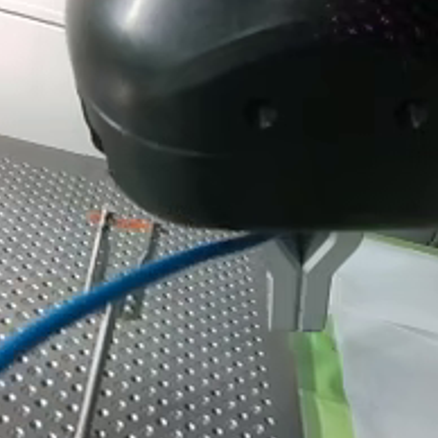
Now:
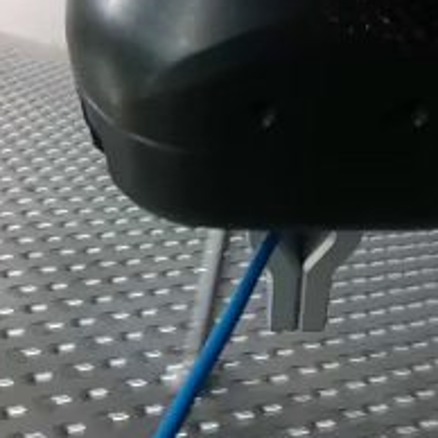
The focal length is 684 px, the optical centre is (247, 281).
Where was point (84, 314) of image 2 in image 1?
[4, 410]
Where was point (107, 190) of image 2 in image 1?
out of view
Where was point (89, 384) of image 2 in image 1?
out of view
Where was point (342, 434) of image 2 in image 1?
out of view
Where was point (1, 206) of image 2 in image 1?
out of view
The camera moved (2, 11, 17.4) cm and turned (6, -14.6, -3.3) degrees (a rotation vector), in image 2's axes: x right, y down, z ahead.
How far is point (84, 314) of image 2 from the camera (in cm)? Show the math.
In image 1: (4, 410)
Lens distortion: small
Corrected for the turn = (4, 410) rotated by (-6, 14.6, 3.3) degrees = (176, 468)
Disparity in y = 468 − 314 = 154 px
Pixels from centre = 468 − 281 = 187 px
Depth = (focal length × move down − pixels from centre × move ahead) ÷ disparity = (684 × 11 − 187 × 17.4) ÷ 154 = (7524 − 3253.8) ÷ 154 = 4270.2 ÷ 154 = 27.7 cm
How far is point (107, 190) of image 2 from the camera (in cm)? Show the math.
In image 1: out of view, so can't triangulate
Depth by eye ≈ 39.9 cm
